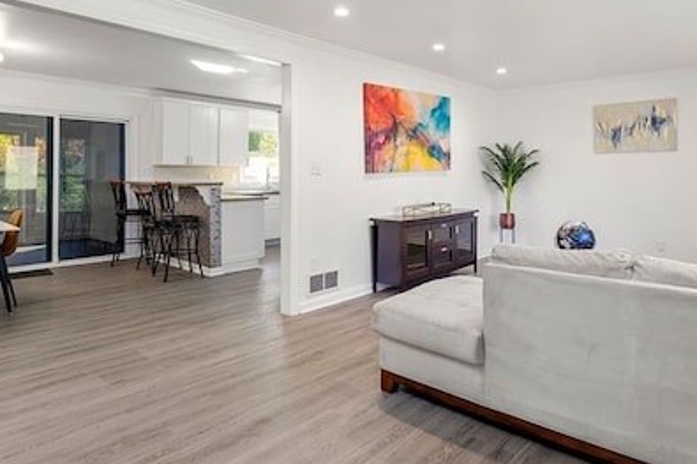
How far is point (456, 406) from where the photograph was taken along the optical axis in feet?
8.17

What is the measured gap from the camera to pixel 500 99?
267 inches

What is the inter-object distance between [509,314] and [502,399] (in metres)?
0.41

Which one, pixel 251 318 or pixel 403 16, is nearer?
pixel 403 16

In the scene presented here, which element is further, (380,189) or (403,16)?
(380,189)

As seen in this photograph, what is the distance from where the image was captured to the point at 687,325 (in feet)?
5.43

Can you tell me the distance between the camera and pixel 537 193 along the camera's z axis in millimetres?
6527

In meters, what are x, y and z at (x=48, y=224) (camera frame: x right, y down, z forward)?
(-3.93, -0.13, 6.81)

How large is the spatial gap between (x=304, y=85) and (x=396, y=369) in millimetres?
2760

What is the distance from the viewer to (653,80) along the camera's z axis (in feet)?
17.5

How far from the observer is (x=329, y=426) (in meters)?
2.47

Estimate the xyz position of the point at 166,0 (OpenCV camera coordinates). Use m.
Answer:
(-1.25, -1.63, 3.35)

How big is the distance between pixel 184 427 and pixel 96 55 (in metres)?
4.28

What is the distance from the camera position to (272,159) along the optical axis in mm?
9247

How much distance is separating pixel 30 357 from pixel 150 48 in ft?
9.58

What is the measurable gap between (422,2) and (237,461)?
3004mm

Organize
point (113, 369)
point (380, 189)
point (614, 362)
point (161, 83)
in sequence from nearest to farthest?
point (614, 362) → point (113, 369) → point (380, 189) → point (161, 83)

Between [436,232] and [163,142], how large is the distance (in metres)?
4.43

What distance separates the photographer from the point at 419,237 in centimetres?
506

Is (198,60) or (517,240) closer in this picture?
(198,60)

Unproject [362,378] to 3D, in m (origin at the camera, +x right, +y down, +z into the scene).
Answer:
(0.11, 0.88, 2.99)

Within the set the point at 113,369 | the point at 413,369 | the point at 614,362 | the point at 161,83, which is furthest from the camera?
the point at 161,83

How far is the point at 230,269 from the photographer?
6475mm
